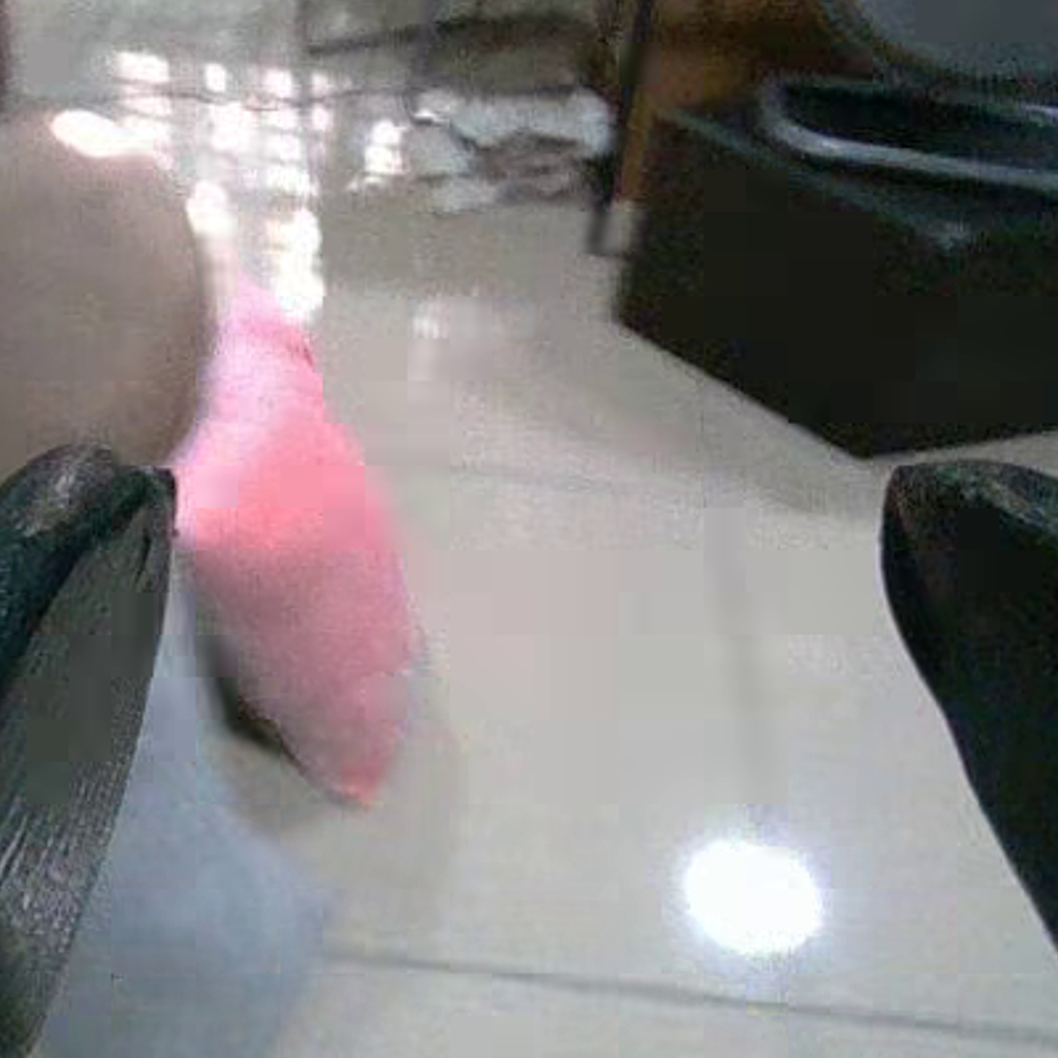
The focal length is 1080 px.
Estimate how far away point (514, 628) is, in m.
1.005
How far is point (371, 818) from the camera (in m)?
0.863
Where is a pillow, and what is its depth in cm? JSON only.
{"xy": [286, 535], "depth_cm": 70.7}
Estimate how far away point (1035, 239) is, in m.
1.046
